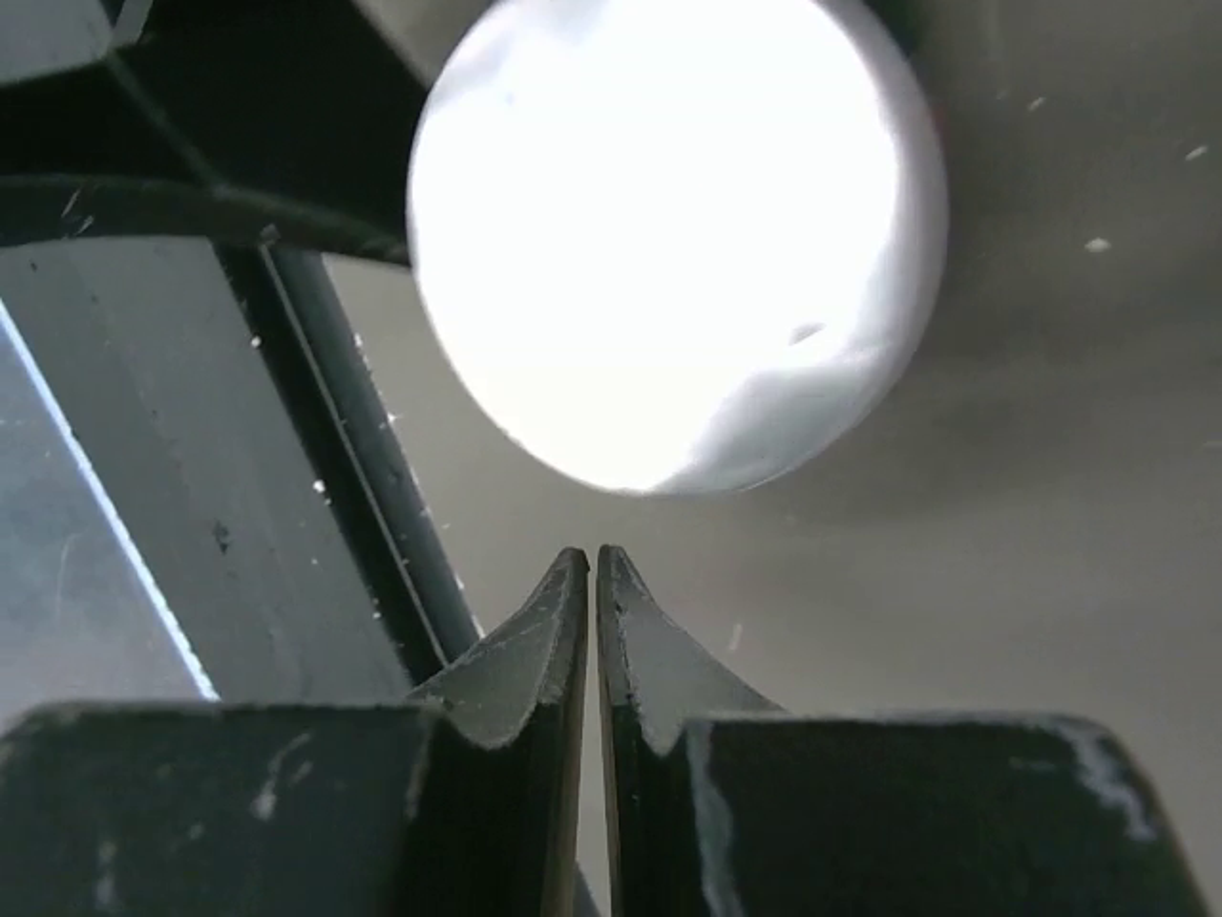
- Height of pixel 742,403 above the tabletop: 7.1 cm
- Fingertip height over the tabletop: 6.1 cm
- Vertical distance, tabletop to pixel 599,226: 7.1 cm
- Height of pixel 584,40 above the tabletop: 7.2 cm
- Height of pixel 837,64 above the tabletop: 7.3 cm
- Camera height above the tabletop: 17.8 cm
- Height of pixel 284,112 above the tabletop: 6.5 cm
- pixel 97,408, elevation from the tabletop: 0.0 cm
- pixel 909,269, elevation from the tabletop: 7.1 cm
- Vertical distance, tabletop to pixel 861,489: 0.0 cm
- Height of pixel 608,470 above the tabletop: 6.8 cm
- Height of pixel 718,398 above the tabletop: 7.1 cm
